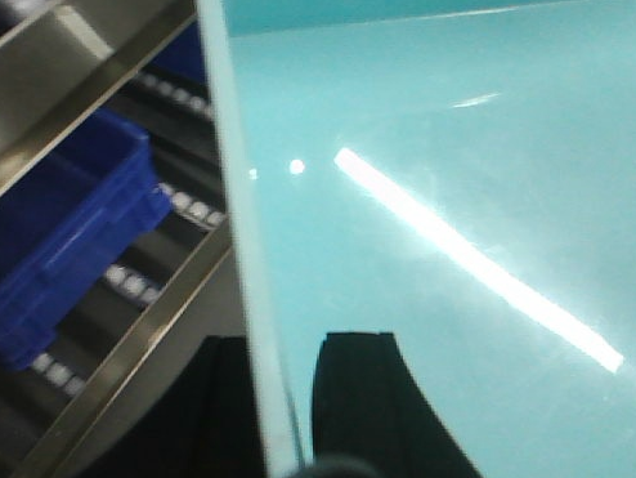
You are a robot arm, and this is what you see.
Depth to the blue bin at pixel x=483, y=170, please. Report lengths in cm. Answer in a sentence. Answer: It's about 21.9 centimeters away.
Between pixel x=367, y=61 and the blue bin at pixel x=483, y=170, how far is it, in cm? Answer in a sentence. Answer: I'd say 5.6 centimeters.
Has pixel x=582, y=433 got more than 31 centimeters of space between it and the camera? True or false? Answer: False
